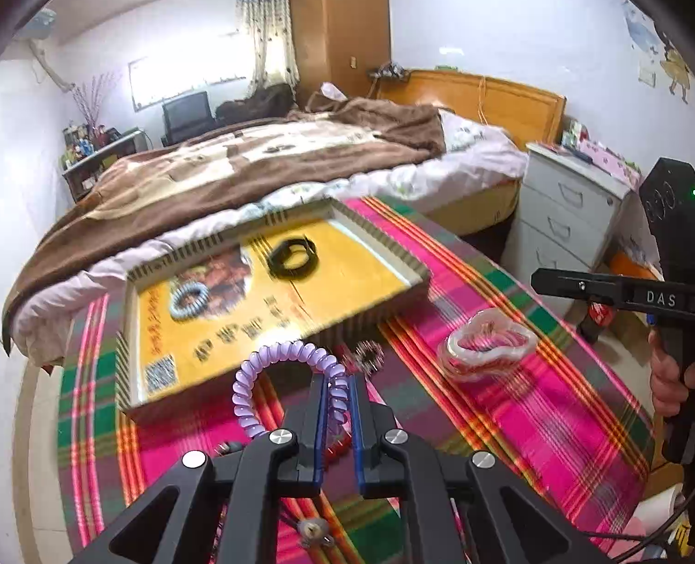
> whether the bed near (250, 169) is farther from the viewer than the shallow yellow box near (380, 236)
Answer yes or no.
Yes
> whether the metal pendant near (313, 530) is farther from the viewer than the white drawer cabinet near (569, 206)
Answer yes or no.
No
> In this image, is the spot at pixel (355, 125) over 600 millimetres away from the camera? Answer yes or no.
Yes
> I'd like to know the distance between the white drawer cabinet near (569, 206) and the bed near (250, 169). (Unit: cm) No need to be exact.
106 centimetres
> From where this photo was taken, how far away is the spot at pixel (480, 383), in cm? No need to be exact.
22 centimetres
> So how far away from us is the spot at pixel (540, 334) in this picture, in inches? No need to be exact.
10 inches
